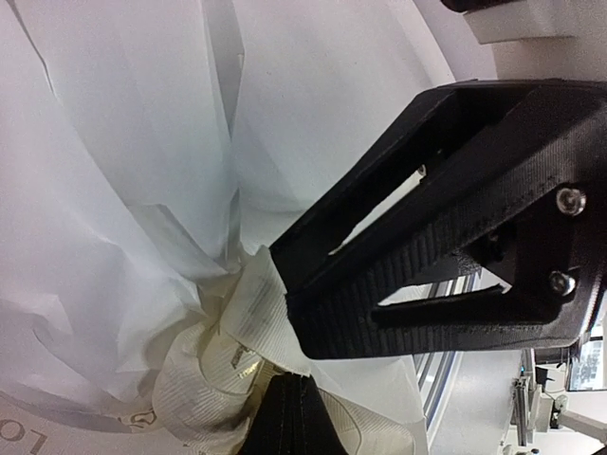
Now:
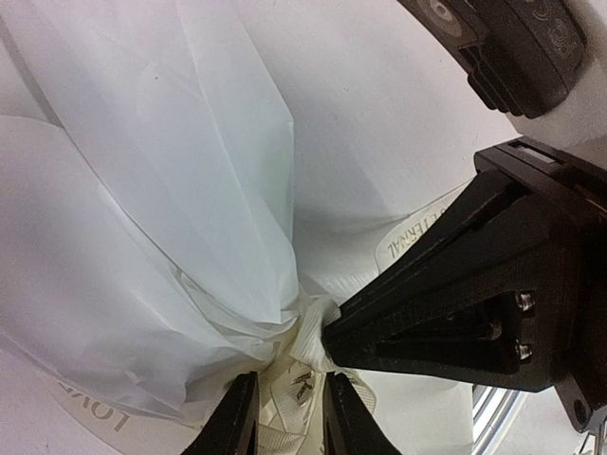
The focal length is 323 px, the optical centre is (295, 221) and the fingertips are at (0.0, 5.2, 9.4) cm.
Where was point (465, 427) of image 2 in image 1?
[412, 401]
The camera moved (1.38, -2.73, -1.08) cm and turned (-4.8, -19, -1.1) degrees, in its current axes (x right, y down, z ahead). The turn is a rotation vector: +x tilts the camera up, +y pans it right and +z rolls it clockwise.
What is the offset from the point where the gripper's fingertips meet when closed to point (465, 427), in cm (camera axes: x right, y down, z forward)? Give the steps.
Match in image 1: (412, 401)
Lens distortion: too large to triangulate
Depth ≈ 14.2 cm
Right of the camera ≈ 9.8 cm
Down from the camera ≈ 11.8 cm
From the fingertips = (right, down, depth) − fingertips = (9.8, 11.8, 14.2) − (0.0, 5.2, 9.4) = (9.8, 6.6, 4.8) cm
Is that point where the fingertips would close? no
